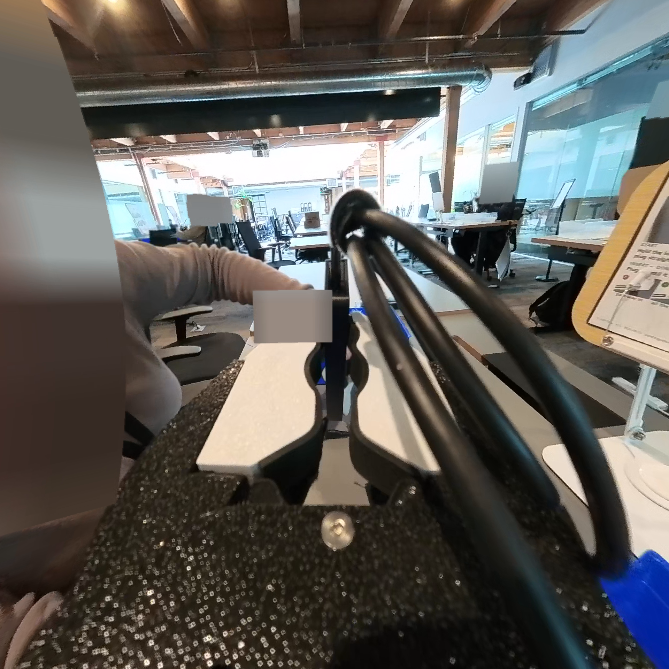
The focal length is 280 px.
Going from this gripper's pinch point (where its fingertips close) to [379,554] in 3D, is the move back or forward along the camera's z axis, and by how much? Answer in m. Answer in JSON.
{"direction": "back", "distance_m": 0.097}

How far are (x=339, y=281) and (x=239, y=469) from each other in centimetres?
8.0

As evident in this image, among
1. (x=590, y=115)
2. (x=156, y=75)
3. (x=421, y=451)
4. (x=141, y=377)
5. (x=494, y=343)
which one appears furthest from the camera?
(x=156, y=75)

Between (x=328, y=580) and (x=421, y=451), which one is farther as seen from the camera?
(x=421, y=451)

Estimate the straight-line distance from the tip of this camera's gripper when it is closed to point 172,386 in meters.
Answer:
0.42

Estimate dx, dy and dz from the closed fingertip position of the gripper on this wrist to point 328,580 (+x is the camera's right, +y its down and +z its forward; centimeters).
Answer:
(-0.1, 4.8, -10.0)

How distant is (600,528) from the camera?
58 millimetres

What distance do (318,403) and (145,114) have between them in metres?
6.27

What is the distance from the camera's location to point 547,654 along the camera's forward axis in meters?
0.04

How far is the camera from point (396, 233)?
0.08 metres

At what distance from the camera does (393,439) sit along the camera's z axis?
0.229 ft

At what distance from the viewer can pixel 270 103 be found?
451.2cm

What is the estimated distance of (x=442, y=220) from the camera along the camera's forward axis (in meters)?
3.81

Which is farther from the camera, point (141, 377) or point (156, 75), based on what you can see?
point (156, 75)

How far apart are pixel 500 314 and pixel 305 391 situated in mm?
54

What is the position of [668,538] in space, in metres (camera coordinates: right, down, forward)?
(0.347, 0.212, 0.291)

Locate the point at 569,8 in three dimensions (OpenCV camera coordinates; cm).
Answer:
(310.1, -430.6, 370.4)

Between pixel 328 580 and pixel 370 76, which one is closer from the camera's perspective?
pixel 328 580

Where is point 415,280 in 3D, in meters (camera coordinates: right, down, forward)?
(0.384, -0.257, 1.332)

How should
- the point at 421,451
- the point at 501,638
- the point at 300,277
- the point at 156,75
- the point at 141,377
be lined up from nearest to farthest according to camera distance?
the point at 501,638 < the point at 421,451 < the point at 141,377 < the point at 300,277 < the point at 156,75

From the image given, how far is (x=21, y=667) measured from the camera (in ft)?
0.13

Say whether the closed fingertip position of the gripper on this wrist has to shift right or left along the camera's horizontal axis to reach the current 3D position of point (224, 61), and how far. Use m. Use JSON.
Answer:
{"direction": "left", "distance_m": 1.600}

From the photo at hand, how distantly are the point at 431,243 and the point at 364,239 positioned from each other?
23 millimetres

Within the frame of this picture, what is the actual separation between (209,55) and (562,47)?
5.01 metres

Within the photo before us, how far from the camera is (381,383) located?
86mm

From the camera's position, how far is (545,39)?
4160mm

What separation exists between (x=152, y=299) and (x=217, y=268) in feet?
0.44
